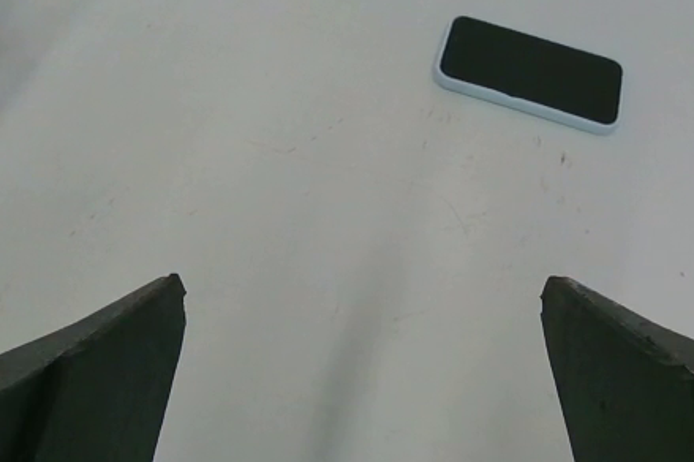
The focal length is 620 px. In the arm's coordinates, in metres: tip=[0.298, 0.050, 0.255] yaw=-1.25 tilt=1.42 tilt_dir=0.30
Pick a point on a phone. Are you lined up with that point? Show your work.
Phone: at (503, 65)
Spot straight below the gripper: (325, 458)
Offset right in the picture ≈ 0.132 m
Offset up in the picture ≈ 0.293 m
Picture right, in the arm's axes = (cos(yaw), sin(yaw)) = (cos(-1.25), sin(-1.25)) = (0.315, -0.949)
Picture up, in the arm's axes = (-sin(yaw), cos(yaw)) = (0.949, 0.315)
Move = offset right × picture right + offset up × picture up = 0.132 × (0.315, -0.949) + 0.293 × (0.949, 0.315) = (0.320, -0.033) m
Target = tip + move = (0.298, 0.050) + (0.320, -0.033) = (0.618, 0.017) m
Distance to move = √(0.320² + (-0.033)²) = 0.322 m
Lined up (within 0.02 m)? 0.322 ≥ 0.02, so no
